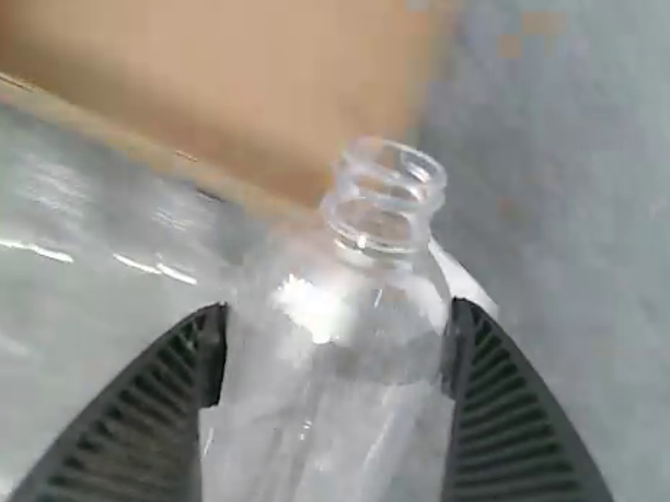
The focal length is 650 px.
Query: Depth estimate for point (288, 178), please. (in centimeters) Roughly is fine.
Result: about 26 cm
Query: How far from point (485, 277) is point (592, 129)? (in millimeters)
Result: about 89 mm
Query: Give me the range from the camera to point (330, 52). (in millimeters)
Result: about 272 mm
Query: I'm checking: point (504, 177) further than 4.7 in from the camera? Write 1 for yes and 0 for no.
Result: 1
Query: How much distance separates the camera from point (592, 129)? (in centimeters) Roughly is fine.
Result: about 29 cm
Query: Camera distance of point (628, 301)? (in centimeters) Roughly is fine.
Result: about 28 cm
